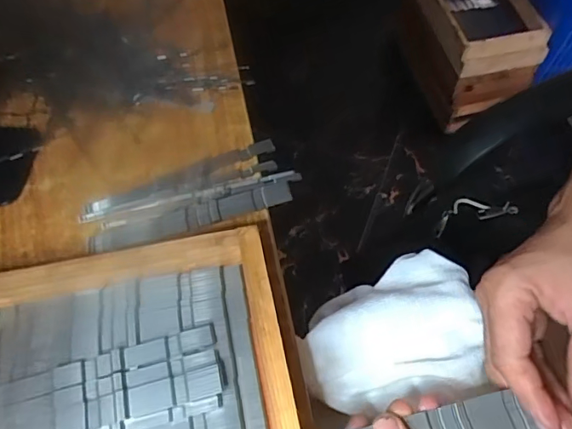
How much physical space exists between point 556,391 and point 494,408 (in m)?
0.059

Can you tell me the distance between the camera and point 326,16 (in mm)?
1481

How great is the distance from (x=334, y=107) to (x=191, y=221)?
128.5 centimetres

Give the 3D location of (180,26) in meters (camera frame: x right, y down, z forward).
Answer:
(-0.092, -0.164, 0.443)

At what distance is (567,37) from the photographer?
1.105 meters

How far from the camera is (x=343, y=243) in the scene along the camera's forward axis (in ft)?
3.794

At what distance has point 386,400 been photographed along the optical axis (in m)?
0.342

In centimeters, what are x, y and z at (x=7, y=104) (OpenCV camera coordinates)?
(-21.8, -8.6, 39.6)

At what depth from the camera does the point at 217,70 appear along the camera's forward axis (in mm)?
412

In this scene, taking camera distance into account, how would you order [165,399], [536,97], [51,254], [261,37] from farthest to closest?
[261,37] → [536,97] → [51,254] → [165,399]

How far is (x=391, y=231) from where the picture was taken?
1.162m

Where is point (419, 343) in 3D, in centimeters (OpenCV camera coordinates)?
(9.5, 9.2, 35.6)

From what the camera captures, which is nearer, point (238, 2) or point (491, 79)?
point (491, 79)

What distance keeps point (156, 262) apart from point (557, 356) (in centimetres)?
26.6

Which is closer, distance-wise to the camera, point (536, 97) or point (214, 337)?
point (214, 337)

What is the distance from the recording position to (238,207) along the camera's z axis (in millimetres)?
346

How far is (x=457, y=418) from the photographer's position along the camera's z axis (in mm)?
290

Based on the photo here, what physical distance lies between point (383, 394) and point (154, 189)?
0.214 m

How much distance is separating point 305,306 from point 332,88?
28.84 inches

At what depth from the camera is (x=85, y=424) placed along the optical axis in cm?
26.1

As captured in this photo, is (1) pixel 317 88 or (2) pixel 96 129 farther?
(1) pixel 317 88

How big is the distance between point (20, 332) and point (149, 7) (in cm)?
30.3

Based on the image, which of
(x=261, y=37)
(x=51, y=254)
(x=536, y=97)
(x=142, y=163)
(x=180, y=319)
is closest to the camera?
(x=180, y=319)
